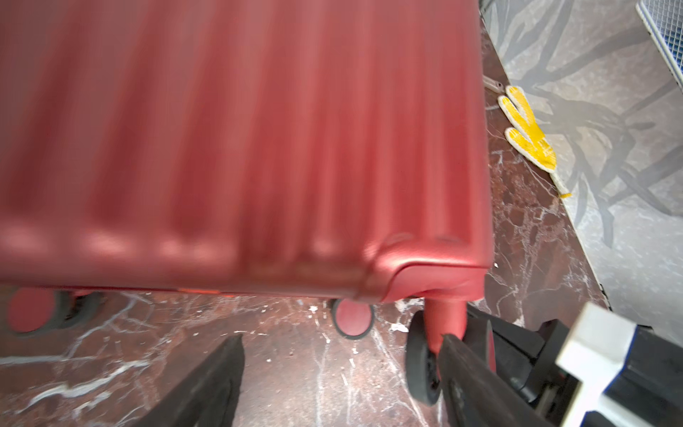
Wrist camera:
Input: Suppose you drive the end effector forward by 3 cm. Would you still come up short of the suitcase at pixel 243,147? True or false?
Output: True.
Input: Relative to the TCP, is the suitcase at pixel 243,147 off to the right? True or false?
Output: False.
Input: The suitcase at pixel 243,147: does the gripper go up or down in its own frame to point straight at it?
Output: Up.
